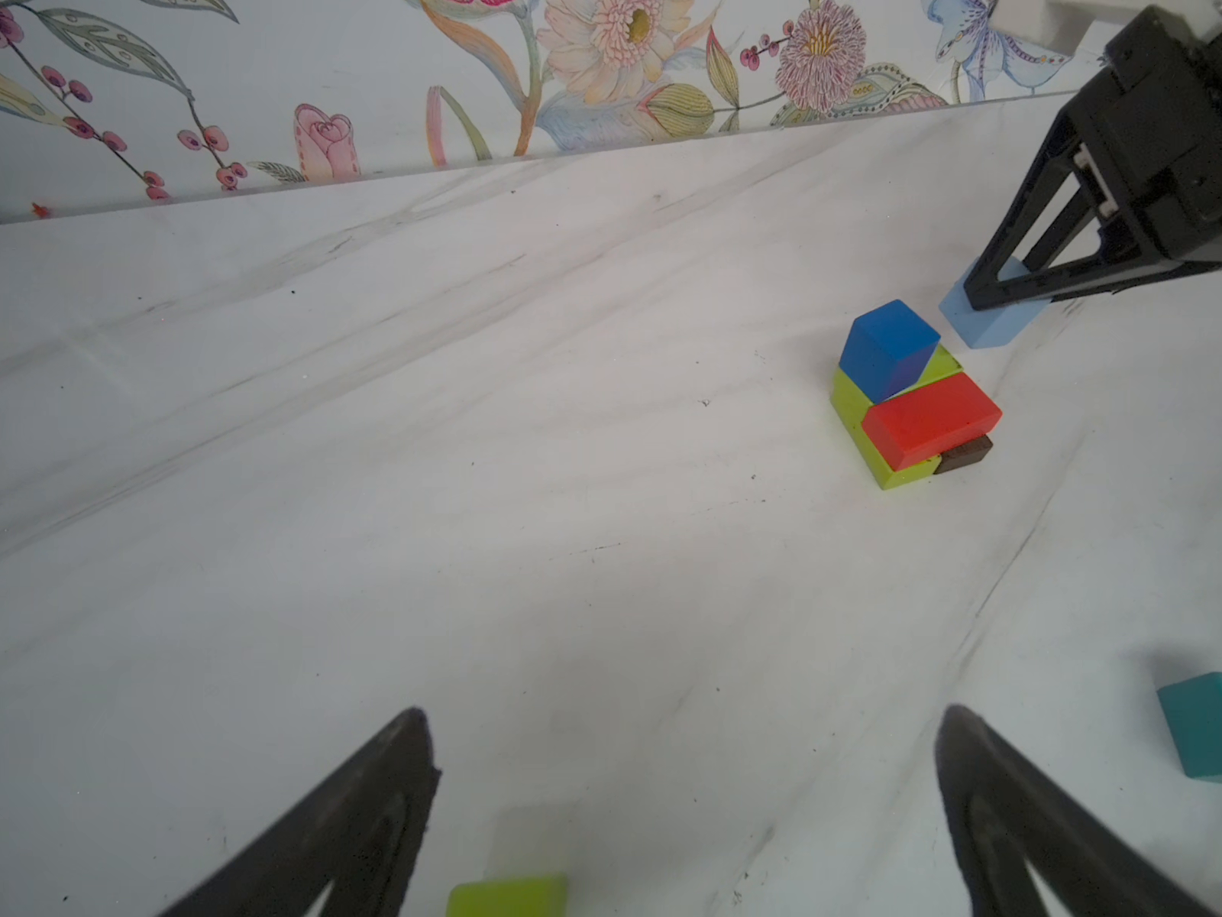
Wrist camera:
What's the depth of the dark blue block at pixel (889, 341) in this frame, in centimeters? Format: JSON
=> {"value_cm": 24.0}
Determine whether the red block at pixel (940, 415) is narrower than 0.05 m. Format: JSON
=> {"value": true}
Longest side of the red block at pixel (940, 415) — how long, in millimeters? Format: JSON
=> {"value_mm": 63}
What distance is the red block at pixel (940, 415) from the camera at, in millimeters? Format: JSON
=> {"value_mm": 255}
